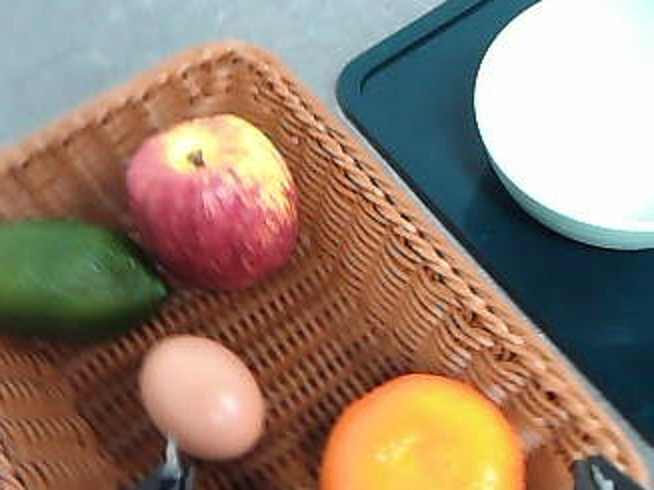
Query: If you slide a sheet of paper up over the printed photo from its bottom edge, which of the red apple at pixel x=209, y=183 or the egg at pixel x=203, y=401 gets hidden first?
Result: the egg
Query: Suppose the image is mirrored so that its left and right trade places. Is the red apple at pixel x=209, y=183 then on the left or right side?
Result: right
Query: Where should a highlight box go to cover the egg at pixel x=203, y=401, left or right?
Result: left
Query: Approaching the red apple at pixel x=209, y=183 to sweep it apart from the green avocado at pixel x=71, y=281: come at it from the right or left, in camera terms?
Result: left
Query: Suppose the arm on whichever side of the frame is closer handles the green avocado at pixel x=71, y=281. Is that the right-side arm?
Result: no
